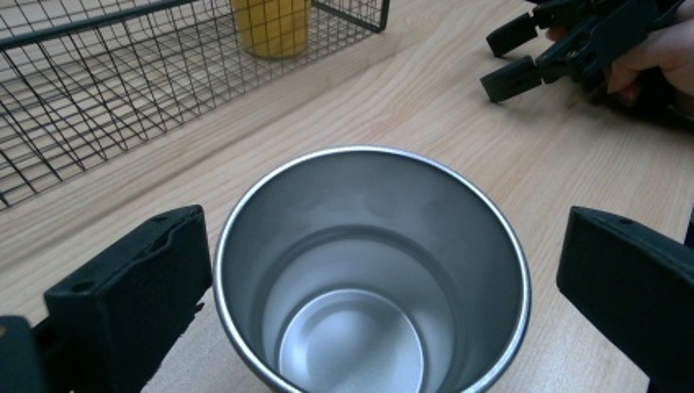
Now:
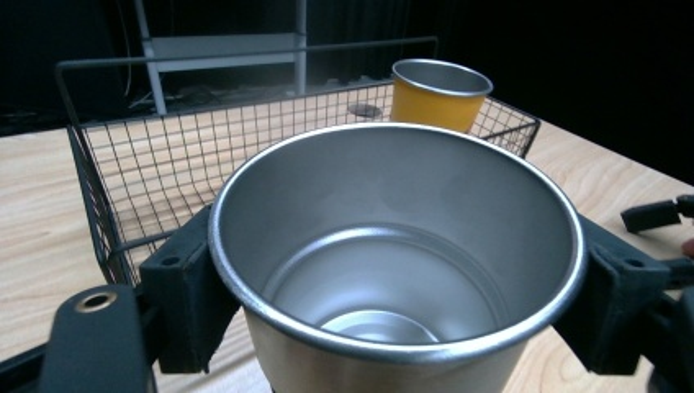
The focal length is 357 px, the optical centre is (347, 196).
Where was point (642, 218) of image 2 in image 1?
[505, 40]
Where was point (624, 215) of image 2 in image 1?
[489, 39]
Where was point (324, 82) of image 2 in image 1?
out of view
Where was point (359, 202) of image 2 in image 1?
moved
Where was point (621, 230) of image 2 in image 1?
[489, 58]
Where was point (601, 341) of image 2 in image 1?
on the gripper
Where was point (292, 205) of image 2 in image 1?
moved
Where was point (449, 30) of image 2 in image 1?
out of view
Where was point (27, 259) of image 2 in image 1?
out of view
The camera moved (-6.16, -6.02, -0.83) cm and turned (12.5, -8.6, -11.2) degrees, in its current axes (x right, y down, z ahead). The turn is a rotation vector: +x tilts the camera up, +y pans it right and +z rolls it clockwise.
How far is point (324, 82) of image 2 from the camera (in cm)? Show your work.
In image 1: out of view, so can't triangulate
Depth ~ 238.0 cm
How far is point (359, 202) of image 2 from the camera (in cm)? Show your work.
In image 1: it moved, so can't triangulate
Depth ~ 11.4 cm
